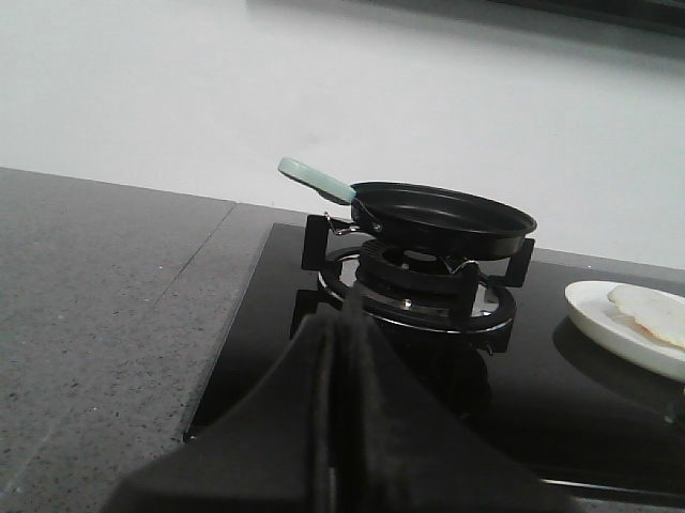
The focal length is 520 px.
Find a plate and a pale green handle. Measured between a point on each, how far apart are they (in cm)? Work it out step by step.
Plate: pixel (591, 320), depth ≈ 43.0 cm
Pale green handle: pixel (334, 189), depth ≈ 37.8 cm
Offset in the image plane ≈ 23.2 cm
Depth offset = 43.0 − 37.8 = 5.2 cm
Distance = √(offset in the image plane² + depth offset²) = √(23.2² + 5.2²) = 23.8 cm
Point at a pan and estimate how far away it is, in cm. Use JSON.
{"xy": [405, 224], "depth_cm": 39.3}
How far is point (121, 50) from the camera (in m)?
0.673
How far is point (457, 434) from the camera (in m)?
0.072
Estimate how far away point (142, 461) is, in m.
0.239
